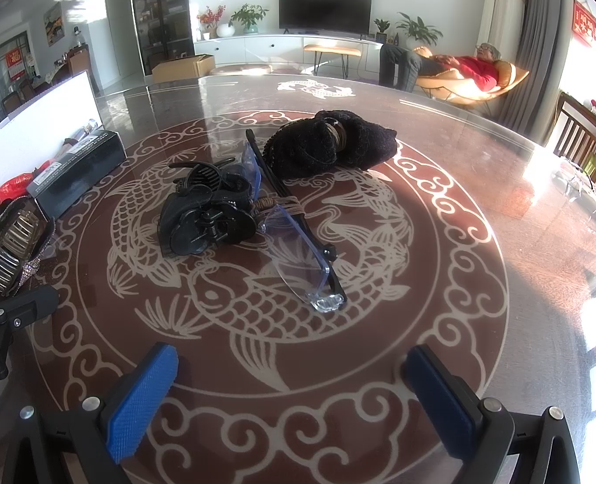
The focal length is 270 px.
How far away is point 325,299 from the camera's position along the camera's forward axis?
5.05 inches

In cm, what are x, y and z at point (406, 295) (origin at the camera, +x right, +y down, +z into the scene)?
(5.7, 2.7, 13.1)

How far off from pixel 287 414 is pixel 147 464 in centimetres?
6.8

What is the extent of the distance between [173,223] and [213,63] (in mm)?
2973

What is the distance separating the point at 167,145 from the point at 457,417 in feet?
0.96

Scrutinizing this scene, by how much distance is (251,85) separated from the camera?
1.195 feet

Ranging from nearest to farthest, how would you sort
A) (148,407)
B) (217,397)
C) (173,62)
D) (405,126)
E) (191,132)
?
1. (148,407)
2. (217,397)
3. (191,132)
4. (405,126)
5. (173,62)

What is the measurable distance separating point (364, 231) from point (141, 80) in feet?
12.47

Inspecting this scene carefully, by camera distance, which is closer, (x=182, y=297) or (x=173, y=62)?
(x=182, y=297)

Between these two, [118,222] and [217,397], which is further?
[118,222]

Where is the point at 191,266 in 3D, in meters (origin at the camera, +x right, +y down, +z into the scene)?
(-0.058, 0.013, 0.140)

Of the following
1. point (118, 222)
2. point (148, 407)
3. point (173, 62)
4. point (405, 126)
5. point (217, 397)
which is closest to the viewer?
point (148, 407)

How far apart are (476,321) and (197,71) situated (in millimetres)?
2865

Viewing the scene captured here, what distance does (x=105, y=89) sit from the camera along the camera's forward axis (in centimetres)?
273.7

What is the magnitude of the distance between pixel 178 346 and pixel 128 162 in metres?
0.20

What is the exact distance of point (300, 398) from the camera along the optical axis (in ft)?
0.32

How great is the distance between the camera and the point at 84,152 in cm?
17.9

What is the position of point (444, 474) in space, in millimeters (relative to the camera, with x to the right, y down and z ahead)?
(65, 97, 70)

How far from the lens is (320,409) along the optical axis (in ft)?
0.31

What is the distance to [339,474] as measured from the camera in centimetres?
7.5

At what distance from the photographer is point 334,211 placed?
171mm

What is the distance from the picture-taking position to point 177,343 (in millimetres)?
110

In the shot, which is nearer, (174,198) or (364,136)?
(174,198)
